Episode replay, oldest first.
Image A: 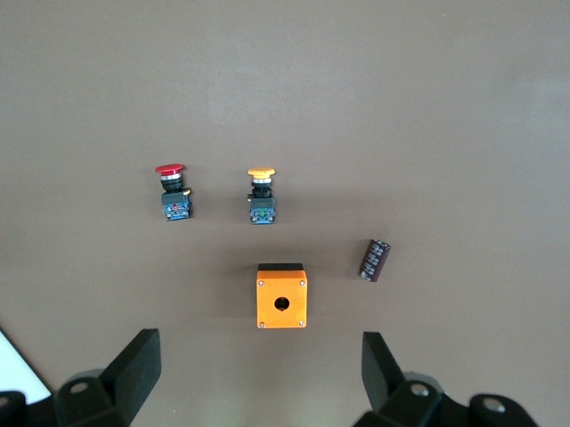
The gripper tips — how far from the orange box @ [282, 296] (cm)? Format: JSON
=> {"value_cm": 34.0}
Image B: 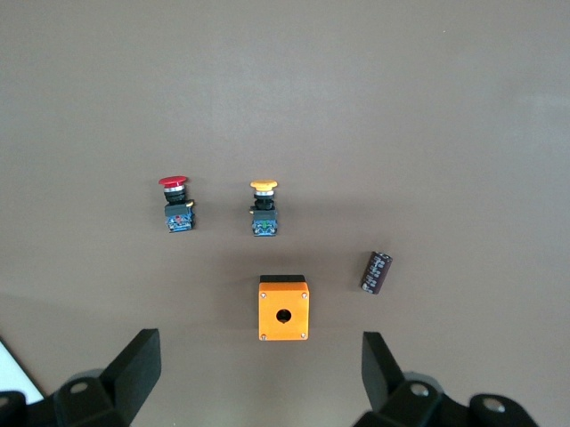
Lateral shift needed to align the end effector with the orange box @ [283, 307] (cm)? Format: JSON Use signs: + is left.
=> {"left_cm": -0.9}
